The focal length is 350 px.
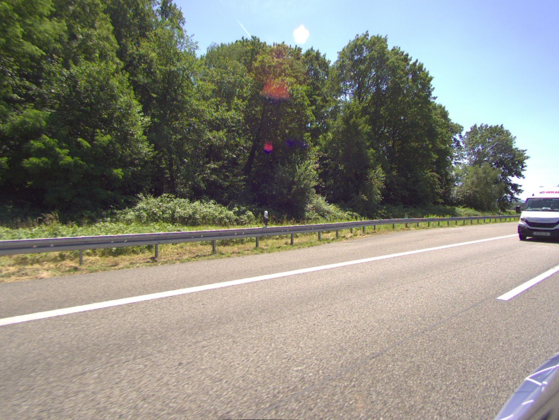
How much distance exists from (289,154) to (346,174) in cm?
1153

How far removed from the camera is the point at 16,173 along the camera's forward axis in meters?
20.9

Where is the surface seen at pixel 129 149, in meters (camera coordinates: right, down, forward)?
(-11.02, -4.24, 24.82)

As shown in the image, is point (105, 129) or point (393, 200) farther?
point (393, 200)

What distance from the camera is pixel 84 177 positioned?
916 inches

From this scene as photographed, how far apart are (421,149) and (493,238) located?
153 ft

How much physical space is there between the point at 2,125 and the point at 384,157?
4342cm

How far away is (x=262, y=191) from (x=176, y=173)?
29.1 feet

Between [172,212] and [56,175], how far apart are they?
25.5ft

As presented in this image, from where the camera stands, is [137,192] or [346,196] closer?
[137,192]

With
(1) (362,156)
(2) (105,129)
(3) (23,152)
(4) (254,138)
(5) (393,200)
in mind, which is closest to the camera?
(3) (23,152)

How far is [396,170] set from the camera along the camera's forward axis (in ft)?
171

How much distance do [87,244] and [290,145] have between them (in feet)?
101

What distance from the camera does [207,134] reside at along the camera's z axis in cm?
3297

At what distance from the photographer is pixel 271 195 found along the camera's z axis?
108 ft

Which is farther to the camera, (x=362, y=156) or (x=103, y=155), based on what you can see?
(x=362, y=156)

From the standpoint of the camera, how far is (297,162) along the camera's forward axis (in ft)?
116

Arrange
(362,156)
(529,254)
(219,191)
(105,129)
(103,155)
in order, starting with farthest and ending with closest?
(362,156) → (219,191) → (103,155) → (105,129) → (529,254)

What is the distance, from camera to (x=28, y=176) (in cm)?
2152

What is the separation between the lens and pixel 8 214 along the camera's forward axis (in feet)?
65.5

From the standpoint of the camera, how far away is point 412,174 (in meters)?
56.0

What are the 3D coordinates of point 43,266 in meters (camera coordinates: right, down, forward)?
(-5.54, 1.28, 7.85)

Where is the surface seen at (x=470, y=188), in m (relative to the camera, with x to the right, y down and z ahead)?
(40.36, -4.44, 76.06)
